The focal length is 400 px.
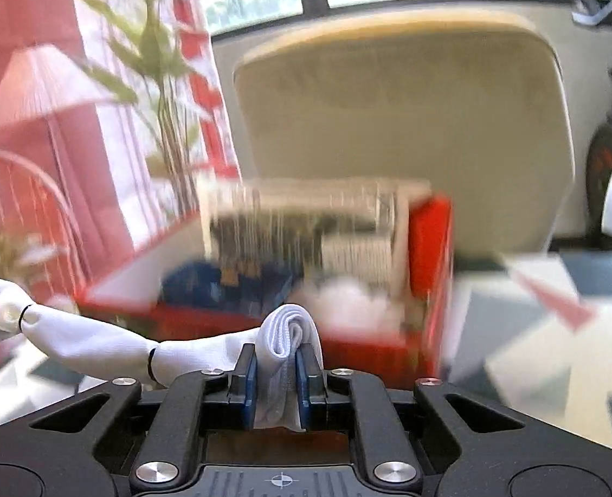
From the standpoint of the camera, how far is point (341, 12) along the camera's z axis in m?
1.54

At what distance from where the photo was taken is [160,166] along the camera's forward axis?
0.79 metres

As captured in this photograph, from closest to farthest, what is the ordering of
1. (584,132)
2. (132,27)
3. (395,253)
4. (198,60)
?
(395,253), (132,27), (198,60), (584,132)

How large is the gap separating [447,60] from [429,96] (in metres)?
0.05

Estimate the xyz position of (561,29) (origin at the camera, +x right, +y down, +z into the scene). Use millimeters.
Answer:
(1077, -905, 1246)

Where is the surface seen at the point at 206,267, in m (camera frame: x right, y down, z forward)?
(-0.105, 0.020, 0.418)

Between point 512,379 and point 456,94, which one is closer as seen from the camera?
point 512,379

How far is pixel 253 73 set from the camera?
1.508ft

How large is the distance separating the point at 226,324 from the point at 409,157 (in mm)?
330

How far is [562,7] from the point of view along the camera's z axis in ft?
3.96

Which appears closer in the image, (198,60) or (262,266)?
(262,266)

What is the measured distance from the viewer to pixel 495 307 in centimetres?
42.0

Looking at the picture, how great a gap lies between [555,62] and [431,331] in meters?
0.36

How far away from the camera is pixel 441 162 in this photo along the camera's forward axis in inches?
18.21

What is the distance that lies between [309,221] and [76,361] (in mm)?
293

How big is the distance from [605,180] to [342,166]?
127.8 centimetres

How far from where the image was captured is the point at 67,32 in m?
0.54

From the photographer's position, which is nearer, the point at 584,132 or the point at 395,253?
the point at 395,253

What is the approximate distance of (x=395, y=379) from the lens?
0.21m

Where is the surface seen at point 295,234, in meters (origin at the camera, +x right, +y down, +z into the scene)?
(-0.011, -0.015, 0.427)

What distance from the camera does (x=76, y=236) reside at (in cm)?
61.8

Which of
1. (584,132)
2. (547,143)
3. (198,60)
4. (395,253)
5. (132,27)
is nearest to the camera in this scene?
(395,253)

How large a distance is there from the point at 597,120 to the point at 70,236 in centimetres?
188.3
